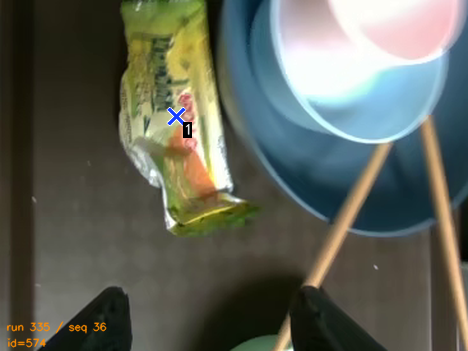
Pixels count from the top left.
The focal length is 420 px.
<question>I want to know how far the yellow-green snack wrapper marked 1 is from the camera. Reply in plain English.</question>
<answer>From the viewpoint of this photo, the yellow-green snack wrapper marked 1 is 216 millimetres away.</answer>
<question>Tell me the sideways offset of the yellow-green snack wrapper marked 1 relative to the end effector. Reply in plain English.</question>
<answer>I need to move sideways to line up with the yellow-green snack wrapper marked 1, and the move is 15 millimetres left.</answer>
